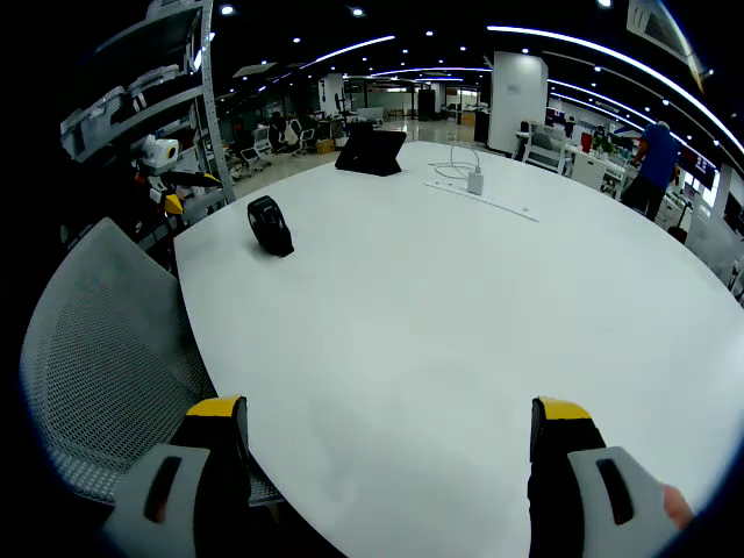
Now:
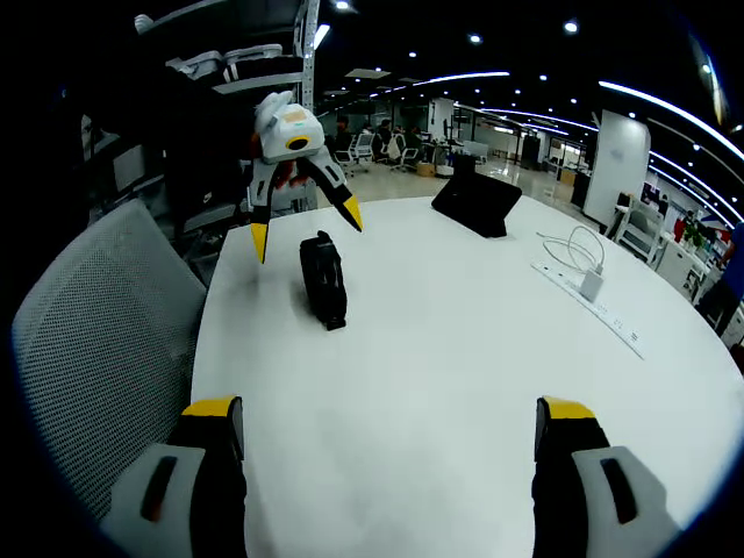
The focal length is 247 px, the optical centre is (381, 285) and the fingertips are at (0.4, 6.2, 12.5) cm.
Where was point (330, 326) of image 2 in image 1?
[282, 255]
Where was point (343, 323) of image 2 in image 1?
[292, 248]
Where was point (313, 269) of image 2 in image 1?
[260, 220]
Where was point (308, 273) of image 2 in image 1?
[258, 223]
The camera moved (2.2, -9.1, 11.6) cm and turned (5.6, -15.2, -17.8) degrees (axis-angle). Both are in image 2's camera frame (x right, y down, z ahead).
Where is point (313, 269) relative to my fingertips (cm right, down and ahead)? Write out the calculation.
Match in image 1: (260, 220)
Lens distortion: too large to triangulate
Depth by eye ≈ 27.6 cm
Right of the camera ≈ -7.9 cm
Down from the camera ≈ -1.9 cm
From the fingertips = (right, down, depth) - fingertips = (-7.9, -1.9, 27.6) - (0.4, 6.2, 12.5) = (-8.3, -8.1, 15.1) cm
Is that point where the fingertips would close? no
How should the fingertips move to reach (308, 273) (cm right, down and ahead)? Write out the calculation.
Match in image 1: (258, 223)
Lens distortion: too large to triangulate
Depth by eye ≈ 28.3 cm
Right of the camera ≈ -8.6 cm
Down from the camera ≈ -1.4 cm
From the fingertips = (right, down, depth) - fingertips = (-8.6, -1.4, 28.3) - (0.4, 6.2, 12.5) = (-9.0, -7.6, 15.8) cm
Is that point where the fingertips would close? no
